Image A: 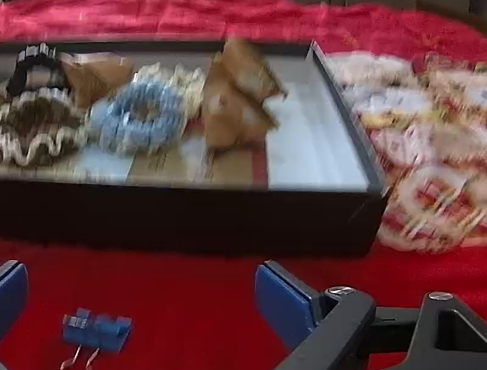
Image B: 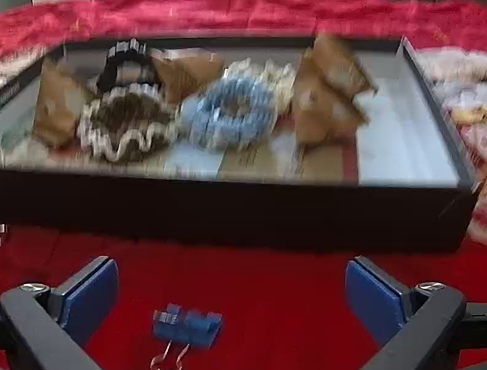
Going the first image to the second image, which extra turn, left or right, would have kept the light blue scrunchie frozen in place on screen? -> right
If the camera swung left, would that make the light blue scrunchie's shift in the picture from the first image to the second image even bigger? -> yes
